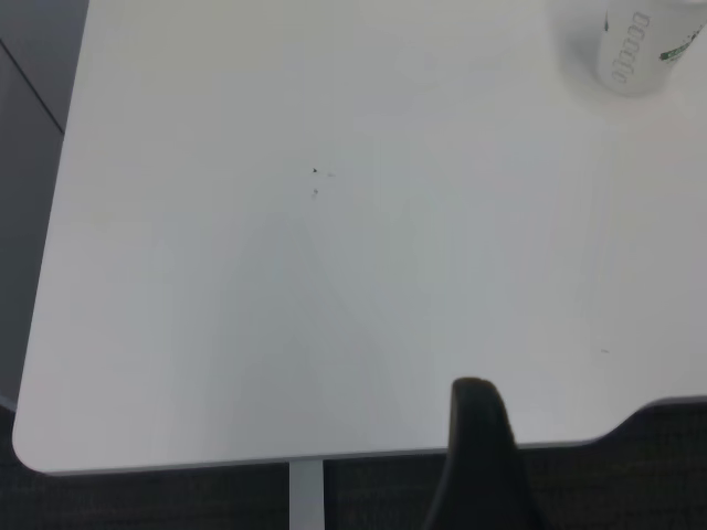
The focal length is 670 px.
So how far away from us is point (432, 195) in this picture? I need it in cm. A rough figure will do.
around 55 centimeters
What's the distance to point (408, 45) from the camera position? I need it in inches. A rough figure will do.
around 25 inches
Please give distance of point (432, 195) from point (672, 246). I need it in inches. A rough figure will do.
around 7 inches
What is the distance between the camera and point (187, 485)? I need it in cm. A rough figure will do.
around 144 centimeters
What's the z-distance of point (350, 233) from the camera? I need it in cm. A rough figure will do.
around 54 centimeters
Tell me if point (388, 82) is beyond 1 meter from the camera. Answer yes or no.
no
